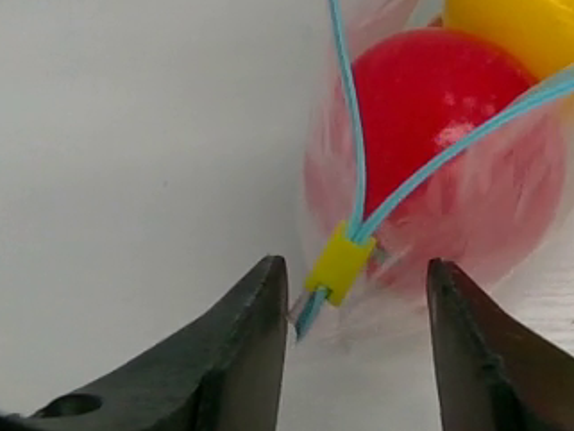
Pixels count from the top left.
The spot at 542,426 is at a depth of 0.061 metres.
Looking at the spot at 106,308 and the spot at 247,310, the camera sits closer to the spot at 247,310.
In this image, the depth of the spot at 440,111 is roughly 0.187 metres.
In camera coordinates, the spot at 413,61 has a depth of 0.196 metres.
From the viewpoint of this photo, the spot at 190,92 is 0.339 metres away.
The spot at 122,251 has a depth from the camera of 0.322 metres.
